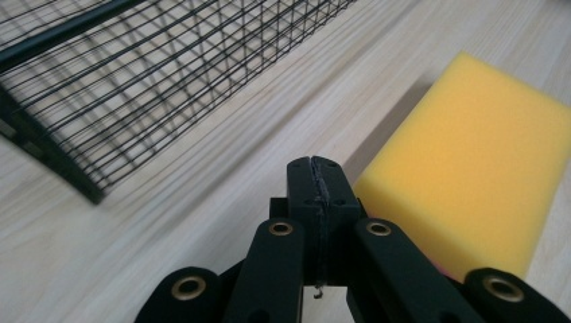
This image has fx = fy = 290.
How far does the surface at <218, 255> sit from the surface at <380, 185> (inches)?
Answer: Around 3.1 in.
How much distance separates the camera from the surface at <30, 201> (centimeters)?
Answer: Around 14.0 cm.
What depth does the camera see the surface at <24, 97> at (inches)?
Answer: Around 6.6 in.
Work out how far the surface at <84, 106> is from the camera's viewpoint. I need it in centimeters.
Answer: Around 16.1 cm.
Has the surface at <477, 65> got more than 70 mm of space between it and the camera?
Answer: Yes.
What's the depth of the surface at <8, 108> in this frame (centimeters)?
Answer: Around 8.5 cm.
